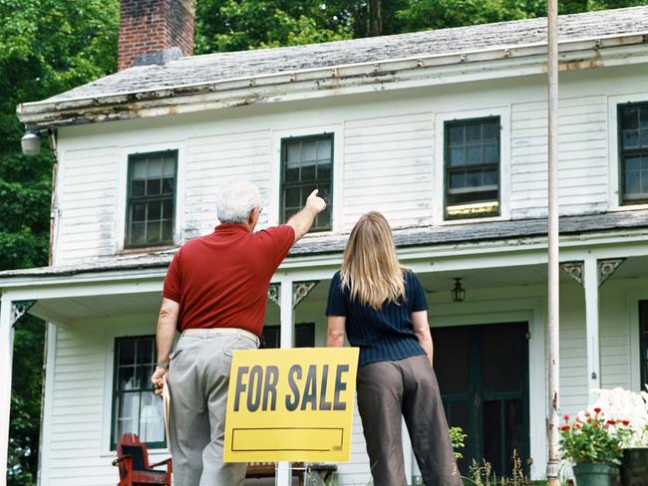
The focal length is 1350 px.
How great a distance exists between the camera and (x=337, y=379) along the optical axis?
647 cm

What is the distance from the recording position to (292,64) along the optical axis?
782 inches

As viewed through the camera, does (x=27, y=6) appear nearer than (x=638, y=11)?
No

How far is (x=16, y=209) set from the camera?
973 inches

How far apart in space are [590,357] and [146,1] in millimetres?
10359

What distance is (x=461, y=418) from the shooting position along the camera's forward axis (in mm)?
16953

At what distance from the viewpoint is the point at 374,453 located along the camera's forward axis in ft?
22.5

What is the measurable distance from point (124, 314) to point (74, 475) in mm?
2313

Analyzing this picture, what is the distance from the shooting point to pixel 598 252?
1485cm

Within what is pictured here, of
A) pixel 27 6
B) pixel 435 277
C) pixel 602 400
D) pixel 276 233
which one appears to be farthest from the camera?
pixel 27 6

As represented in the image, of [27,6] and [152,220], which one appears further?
[27,6]

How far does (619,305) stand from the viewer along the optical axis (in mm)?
16266

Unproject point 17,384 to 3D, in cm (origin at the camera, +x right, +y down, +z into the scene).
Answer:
(-578, 268, 2541)

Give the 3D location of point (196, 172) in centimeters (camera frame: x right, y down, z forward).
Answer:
(-178, -99, 1891)

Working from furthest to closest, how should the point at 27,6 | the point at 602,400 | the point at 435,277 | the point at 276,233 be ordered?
1. the point at 27,6
2. the point at 435,277
3. the point at 602,400
4. the point at 276,233

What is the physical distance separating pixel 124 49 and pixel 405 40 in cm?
481

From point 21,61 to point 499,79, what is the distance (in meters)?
11.9

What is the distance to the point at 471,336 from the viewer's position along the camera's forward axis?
56.3 feet

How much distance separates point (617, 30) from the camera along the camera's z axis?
1780 cm

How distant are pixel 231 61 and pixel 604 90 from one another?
6629mm

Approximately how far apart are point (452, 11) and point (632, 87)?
12.0 metres

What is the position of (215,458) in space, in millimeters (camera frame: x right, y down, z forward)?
(-527, 1052, 6566)

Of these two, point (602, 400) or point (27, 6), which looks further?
point (27, 6)
